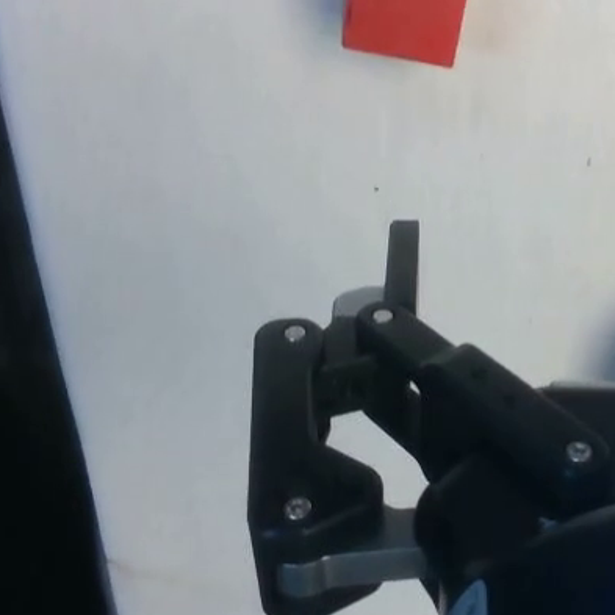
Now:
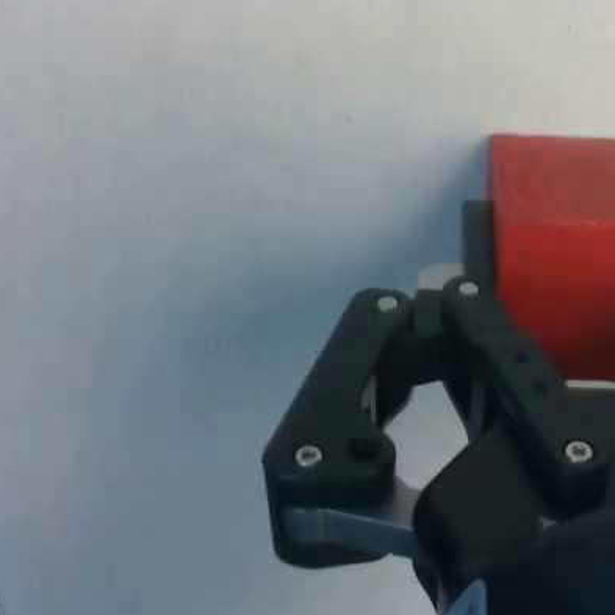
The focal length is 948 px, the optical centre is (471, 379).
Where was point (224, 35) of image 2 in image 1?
out of view
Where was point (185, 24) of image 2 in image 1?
out of view
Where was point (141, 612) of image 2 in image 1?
[138, 257]
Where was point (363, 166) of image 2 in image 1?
out of view
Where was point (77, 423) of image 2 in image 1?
[103, 96]
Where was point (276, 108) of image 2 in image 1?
out of view
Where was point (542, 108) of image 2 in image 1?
out of view
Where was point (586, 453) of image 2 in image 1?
moved
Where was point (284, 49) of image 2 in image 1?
out of view
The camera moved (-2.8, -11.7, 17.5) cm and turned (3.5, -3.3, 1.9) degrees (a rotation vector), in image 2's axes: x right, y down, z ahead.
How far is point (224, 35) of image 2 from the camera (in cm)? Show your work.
In image 1: out of view, so can't triangulate
Estimated depth ≈ 23.7 cm
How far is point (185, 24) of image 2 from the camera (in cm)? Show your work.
In image 1: out of view, so can't triangulate
Estimated depth ≈ 23.5 cm
